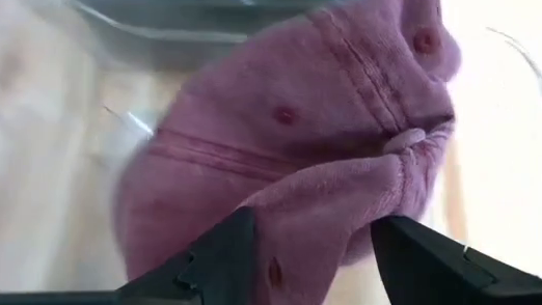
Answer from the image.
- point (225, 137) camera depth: 12.9 centimeters.
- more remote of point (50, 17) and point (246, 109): Point (50, 17).
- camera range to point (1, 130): 25.3 centimeters.
